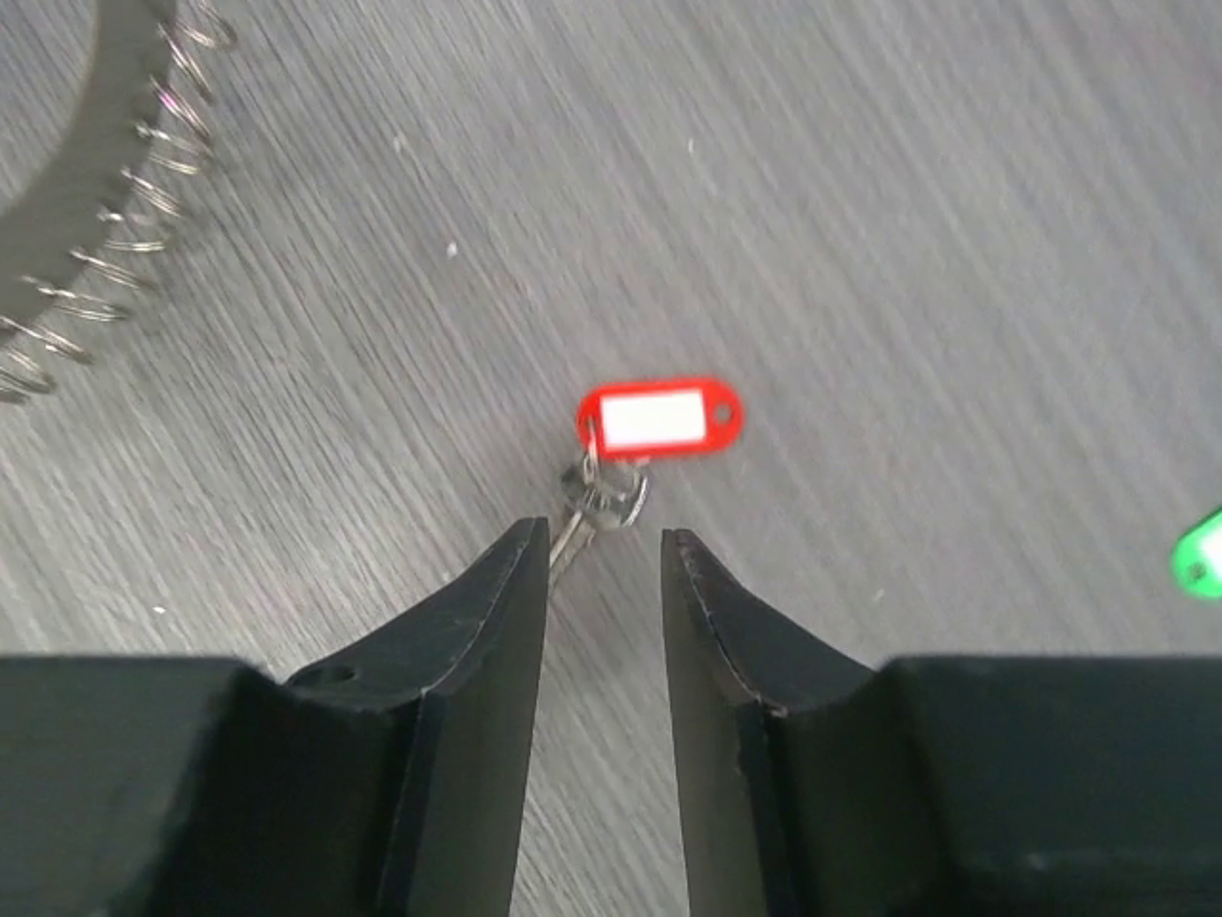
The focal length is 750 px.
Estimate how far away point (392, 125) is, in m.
0.213
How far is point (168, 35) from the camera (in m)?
0.207
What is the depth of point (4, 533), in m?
0.189
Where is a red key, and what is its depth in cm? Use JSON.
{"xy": [659, 419], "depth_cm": 21.3}
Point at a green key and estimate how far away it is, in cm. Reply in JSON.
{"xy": [1190, 577], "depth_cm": 23.3}
